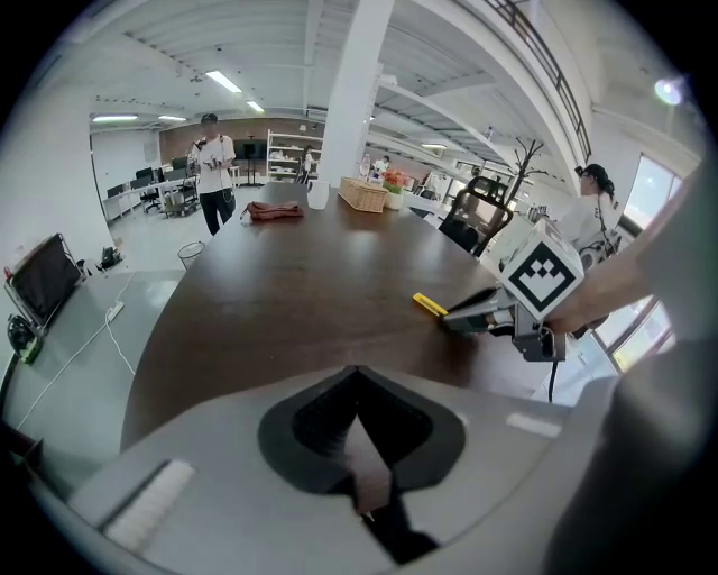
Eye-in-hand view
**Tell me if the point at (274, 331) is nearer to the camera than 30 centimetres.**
Yes

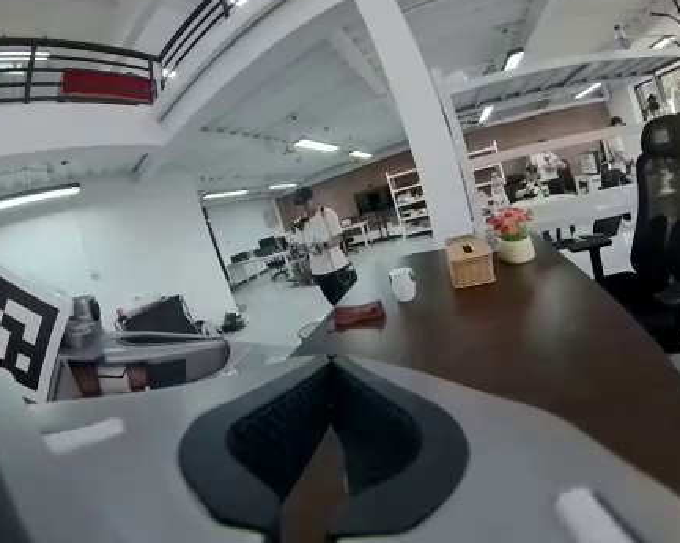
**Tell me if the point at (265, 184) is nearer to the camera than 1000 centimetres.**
Yes

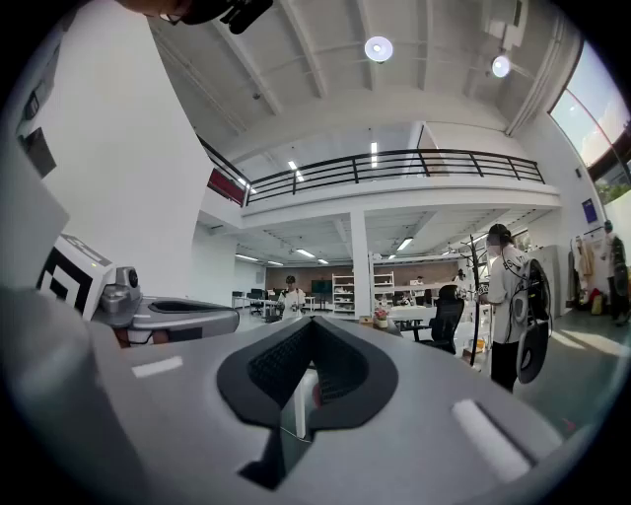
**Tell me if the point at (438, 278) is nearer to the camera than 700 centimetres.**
Yes

